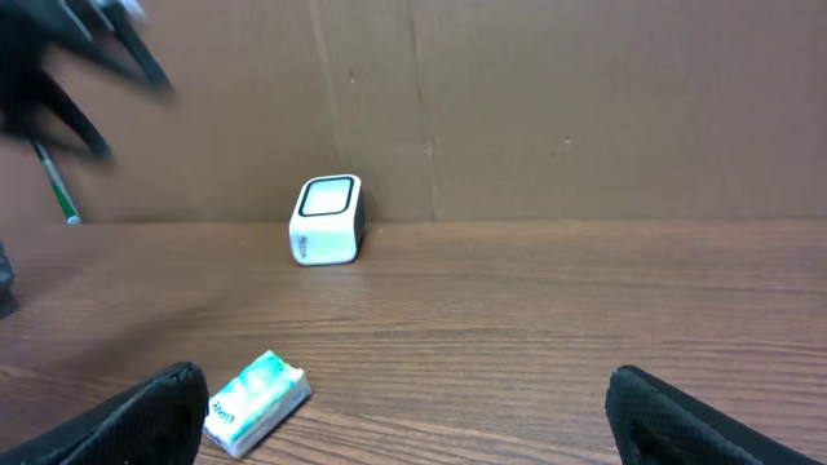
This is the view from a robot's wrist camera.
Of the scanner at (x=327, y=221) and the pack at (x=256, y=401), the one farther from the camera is the scanner.
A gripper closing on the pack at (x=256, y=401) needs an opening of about 0.051 m.
